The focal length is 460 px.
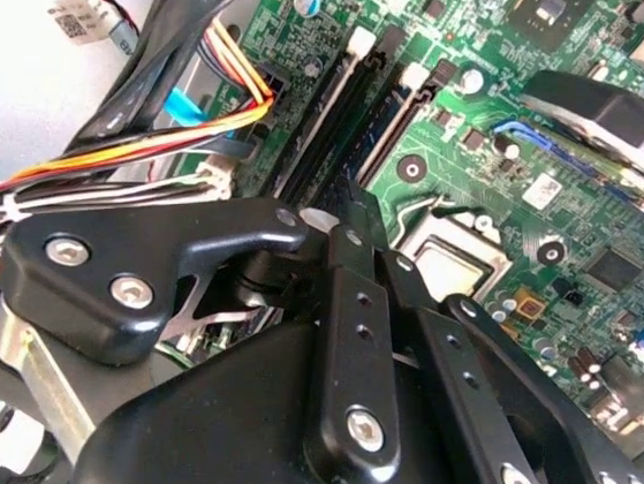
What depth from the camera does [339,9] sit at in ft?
0.508

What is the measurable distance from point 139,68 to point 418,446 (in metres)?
0.108

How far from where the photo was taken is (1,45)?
177 millimetres

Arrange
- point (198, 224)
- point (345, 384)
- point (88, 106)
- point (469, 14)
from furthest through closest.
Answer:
point (88, 106) > point (469, 14) > point (198, 224) > point (345, 384)

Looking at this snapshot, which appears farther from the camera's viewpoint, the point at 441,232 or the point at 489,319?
the point at 441,232

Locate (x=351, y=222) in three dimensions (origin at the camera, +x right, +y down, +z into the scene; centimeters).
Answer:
(0.9, -0.6, 13.5)

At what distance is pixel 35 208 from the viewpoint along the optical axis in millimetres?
129

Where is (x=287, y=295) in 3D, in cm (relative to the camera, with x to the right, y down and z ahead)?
(-0.9, 1.4, 11.7)

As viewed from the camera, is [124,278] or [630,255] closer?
[124,278]

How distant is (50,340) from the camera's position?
7.1cm

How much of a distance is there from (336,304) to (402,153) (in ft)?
0.348

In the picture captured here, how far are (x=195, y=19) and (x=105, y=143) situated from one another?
0.047m

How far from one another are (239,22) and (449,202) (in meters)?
0.105

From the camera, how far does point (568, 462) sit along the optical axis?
8.7cm

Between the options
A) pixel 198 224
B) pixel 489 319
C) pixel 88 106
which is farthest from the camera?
pixel 88 106

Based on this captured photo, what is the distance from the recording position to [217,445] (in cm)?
6.1

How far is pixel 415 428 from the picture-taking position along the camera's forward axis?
7.9 cm

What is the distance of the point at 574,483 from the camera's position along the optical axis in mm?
83

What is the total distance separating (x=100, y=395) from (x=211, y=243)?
38 millimetres

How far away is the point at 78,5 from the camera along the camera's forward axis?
0.400 feet

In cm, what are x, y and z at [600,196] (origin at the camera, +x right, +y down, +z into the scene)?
(11.6, -1.9, 18.9)

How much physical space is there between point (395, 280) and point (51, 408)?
8.1cm

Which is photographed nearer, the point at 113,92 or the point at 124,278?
the point at 124,278
